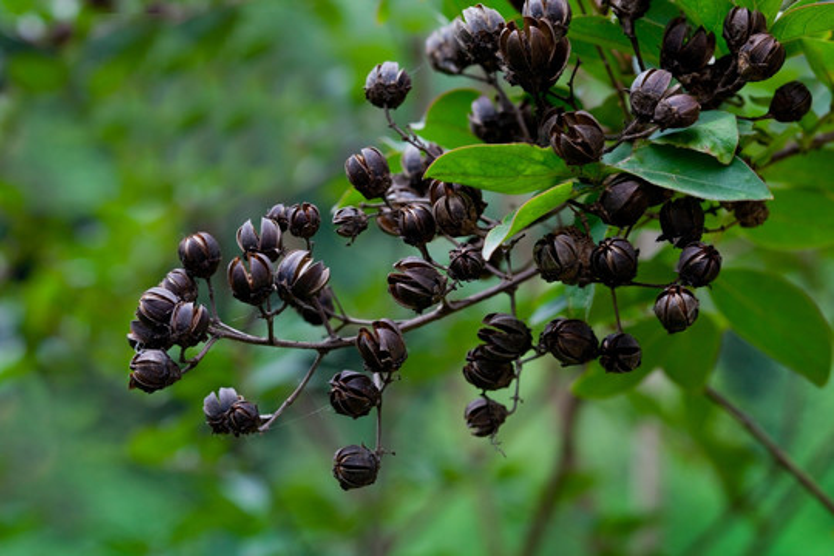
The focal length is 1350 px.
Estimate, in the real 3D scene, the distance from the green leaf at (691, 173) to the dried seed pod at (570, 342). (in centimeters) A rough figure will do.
3cm
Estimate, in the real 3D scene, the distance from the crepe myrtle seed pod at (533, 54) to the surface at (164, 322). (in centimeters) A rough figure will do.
8cm
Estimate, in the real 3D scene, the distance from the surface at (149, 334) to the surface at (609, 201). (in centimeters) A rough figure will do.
8cm
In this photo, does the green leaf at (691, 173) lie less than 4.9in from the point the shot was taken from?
no
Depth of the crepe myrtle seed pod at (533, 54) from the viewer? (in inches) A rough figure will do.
9in
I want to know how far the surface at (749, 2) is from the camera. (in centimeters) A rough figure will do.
23cm
